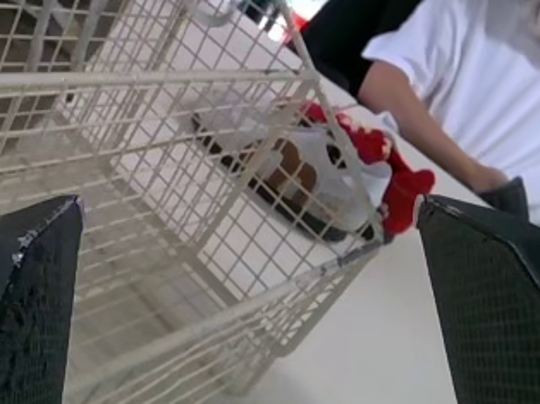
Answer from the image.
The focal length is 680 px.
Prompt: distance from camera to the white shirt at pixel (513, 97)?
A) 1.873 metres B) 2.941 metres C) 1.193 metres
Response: C)

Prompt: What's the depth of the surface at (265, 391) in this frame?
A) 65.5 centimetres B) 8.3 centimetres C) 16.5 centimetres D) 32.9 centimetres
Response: D)

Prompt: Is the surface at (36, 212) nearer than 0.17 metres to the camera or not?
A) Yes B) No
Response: A)

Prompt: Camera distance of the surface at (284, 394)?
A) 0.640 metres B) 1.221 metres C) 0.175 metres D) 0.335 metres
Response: D)

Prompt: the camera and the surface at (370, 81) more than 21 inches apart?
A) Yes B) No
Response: A)

